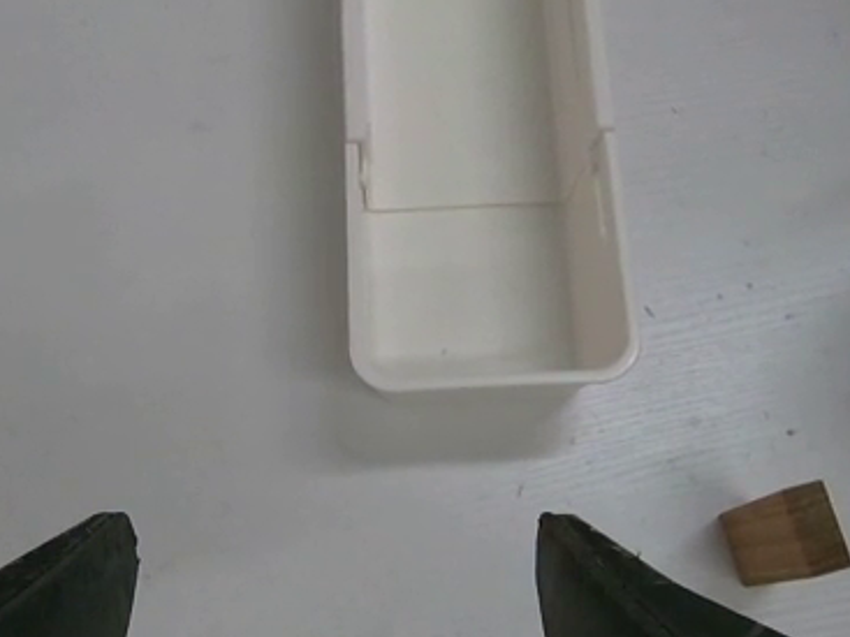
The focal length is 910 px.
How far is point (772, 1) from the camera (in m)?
0.40
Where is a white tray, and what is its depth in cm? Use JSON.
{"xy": [482, 225], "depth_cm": 37.9}
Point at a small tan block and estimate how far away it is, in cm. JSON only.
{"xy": [786, 536], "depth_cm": 29.9}
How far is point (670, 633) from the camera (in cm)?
9.1
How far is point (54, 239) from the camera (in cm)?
38.4
